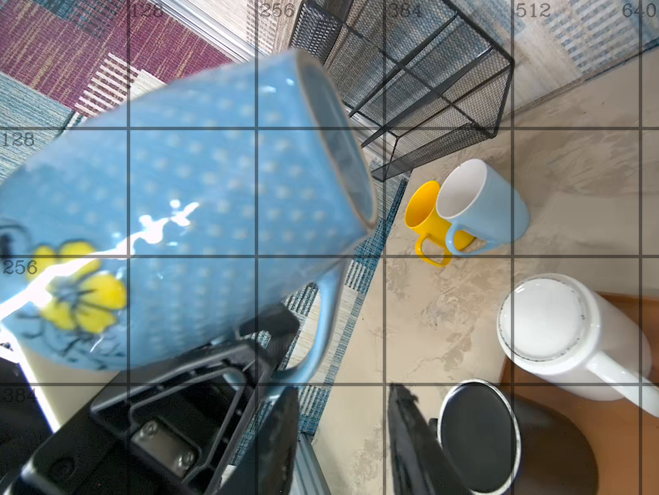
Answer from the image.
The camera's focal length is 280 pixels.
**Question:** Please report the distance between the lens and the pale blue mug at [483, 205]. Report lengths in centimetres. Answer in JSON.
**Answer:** {"result_cm": 33.1}

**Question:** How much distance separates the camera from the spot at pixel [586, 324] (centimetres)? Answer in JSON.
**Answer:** {"result_cm": 19.6}

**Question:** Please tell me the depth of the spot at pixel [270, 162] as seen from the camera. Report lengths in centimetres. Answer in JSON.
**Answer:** {"result_cm": 6.3}

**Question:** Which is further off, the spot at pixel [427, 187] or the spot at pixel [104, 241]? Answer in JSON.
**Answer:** {"result": "spot at pixel [427, 187]"}

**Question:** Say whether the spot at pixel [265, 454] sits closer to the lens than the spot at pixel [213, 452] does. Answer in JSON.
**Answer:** {"result": true}

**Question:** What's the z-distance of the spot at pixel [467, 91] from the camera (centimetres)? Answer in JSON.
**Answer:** {"result_cm": 47.9}

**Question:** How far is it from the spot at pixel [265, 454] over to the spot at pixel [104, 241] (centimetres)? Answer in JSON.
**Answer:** {"result_cm": 6.1}

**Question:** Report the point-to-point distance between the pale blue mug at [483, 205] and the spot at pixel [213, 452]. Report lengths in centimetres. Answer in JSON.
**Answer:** {"result_cm": 34.2}

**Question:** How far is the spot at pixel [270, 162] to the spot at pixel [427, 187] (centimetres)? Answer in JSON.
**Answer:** {"result_cm": 44.1}

